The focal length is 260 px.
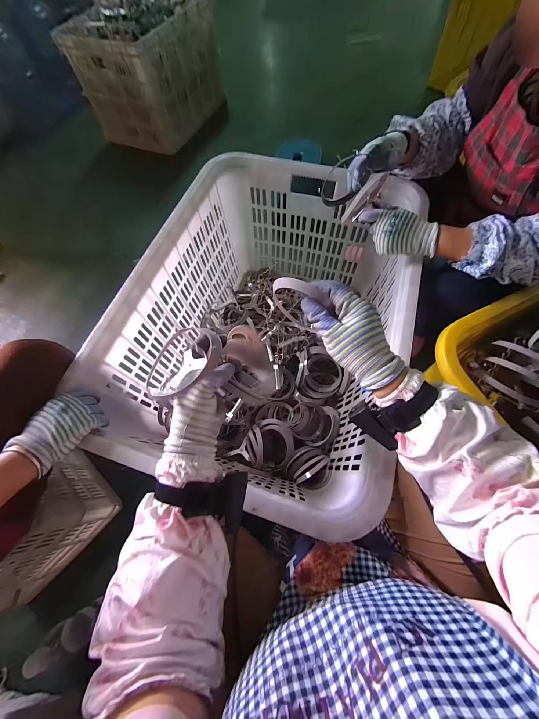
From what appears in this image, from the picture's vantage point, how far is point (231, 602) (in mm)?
306

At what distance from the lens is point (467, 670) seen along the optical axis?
168 mm

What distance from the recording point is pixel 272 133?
219.7 cm

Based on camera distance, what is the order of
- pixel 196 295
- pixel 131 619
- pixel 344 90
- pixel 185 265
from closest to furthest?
pixel 131 619 → pixel 185 265 → pixel 196 295 → pixel 344 90

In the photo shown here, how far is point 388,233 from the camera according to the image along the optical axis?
1.698ft

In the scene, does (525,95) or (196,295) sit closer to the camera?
(525,95)

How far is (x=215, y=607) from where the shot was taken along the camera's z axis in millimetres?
279

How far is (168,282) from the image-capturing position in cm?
66.7

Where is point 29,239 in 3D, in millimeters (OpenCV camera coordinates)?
(-1100, -547, 1201)

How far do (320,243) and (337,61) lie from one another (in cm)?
207.7

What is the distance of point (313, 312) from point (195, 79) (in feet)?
6.229

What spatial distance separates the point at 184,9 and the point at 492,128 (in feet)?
5.190

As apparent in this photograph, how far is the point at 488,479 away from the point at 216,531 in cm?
30.0

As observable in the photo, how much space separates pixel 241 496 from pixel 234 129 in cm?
274.4

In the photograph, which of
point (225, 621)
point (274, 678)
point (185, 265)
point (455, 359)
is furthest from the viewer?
point (185, 265)

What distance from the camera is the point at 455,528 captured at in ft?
0.957

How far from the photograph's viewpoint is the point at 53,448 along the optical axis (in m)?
0.405

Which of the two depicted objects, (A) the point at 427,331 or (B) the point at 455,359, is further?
(A) the point at 427,331

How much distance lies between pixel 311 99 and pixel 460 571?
2908mm

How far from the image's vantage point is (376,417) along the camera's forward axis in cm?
33.8

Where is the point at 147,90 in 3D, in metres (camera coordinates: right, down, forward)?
(-0.569, -1.253, 1.228)

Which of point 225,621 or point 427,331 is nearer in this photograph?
point 225,621

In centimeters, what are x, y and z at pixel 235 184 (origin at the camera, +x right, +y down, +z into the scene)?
(-10.1, -51.9, 78.0)
